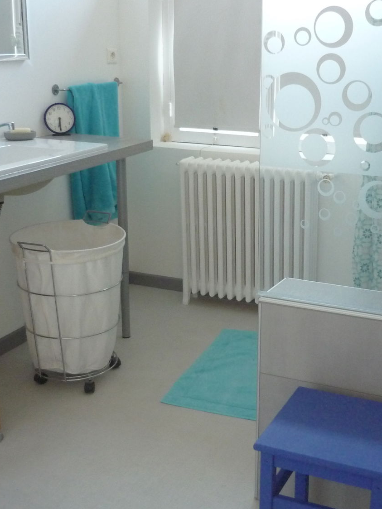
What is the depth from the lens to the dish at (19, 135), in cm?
288.6
